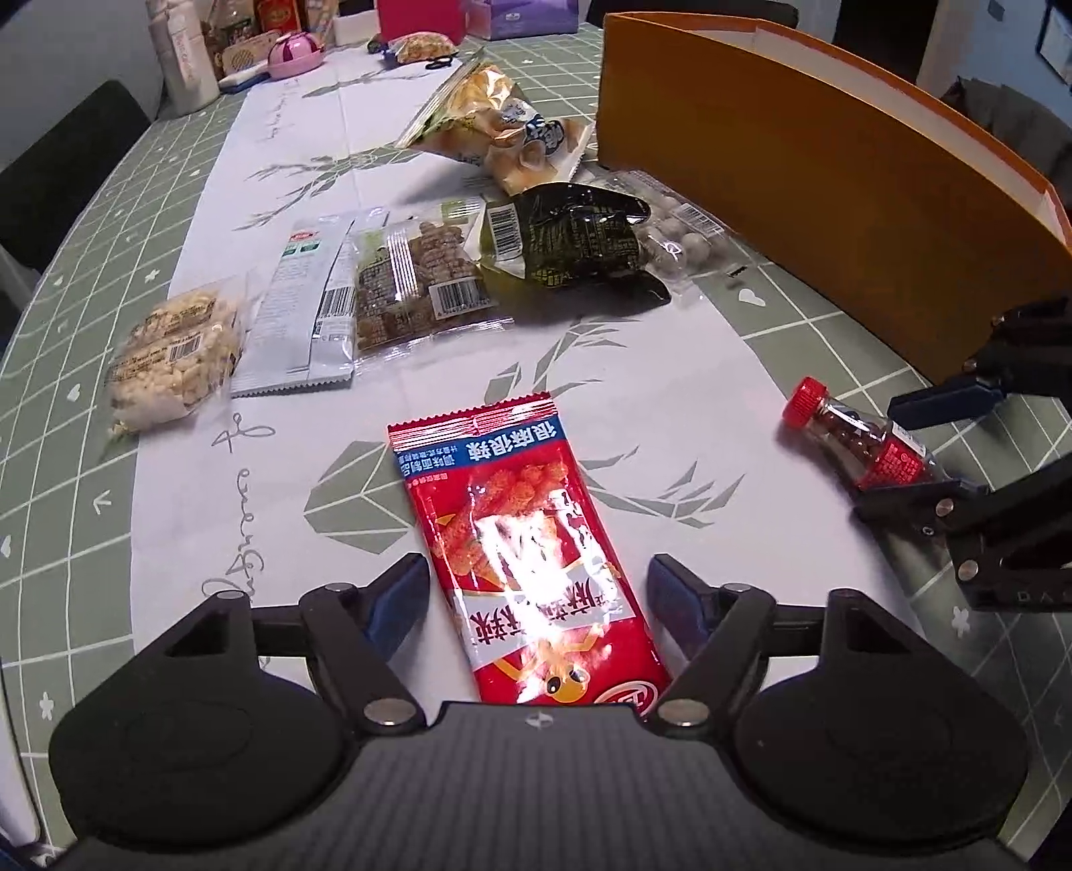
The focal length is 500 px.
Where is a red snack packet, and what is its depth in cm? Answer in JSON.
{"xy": [549, 618], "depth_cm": 14.0}
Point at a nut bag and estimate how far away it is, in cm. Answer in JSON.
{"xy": [478, 119], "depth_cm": 24.2}
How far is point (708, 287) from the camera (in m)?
0.237
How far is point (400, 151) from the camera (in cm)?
32.5
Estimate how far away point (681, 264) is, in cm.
23.6
